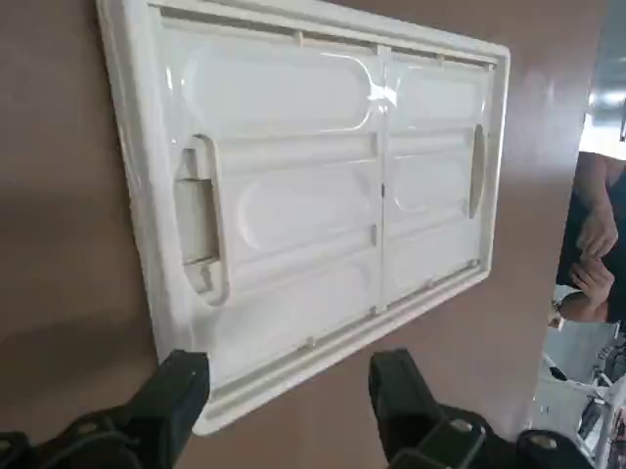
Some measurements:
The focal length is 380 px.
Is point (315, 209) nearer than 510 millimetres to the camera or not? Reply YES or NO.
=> YES
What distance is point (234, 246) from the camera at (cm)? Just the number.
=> 26.0
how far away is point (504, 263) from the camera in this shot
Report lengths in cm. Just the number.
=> 65.1
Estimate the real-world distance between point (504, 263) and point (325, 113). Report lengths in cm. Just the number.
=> 50.1
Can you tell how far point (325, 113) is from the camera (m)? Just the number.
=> 0.289
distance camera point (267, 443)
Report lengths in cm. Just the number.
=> 36.0
